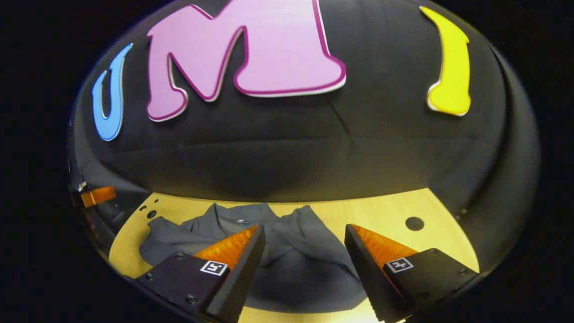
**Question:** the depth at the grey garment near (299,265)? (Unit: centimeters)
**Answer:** ~24.9 centimeters

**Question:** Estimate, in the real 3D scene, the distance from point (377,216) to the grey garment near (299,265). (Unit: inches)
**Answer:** ~9.6 inches

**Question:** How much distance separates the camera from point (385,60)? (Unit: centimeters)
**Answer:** ~15.9 centimeters

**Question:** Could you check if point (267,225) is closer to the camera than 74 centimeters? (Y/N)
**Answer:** Y

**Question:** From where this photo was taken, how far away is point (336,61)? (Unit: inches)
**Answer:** ~6.7 inches

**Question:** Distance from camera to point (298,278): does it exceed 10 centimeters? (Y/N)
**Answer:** Y

